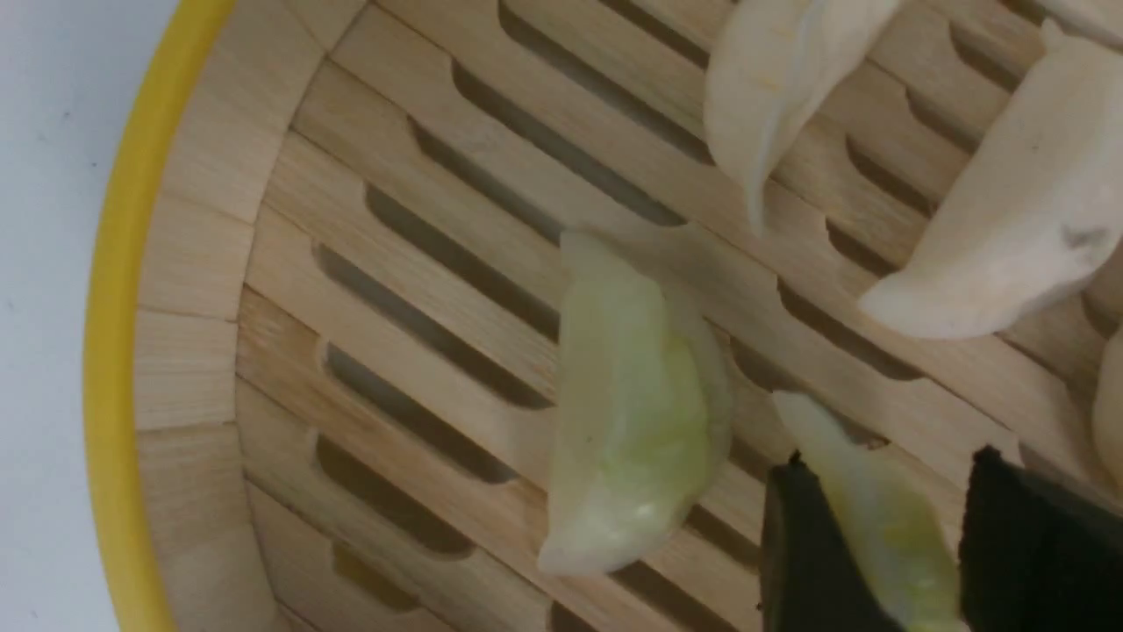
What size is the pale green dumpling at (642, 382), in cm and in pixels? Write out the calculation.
Physical span ~ 4.6 cm
Opposite edges: (629, 563), (650, 279)
Span in the image = sqrt((650 - 629)**2 + (563 - 279)**2) = 285 px
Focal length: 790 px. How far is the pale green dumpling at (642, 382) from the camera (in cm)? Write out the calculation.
Depth = focal length * physical span / span in the image = 790 * 4.6 / 285 = 12.8 cm
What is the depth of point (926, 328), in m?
0.133
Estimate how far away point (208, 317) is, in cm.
13.4
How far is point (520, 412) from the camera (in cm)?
14.1
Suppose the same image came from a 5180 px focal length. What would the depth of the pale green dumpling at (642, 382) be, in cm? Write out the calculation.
Depth = focal length * physical span / span in the image = 5180 * 4.6 / 285 = 83.6 cm
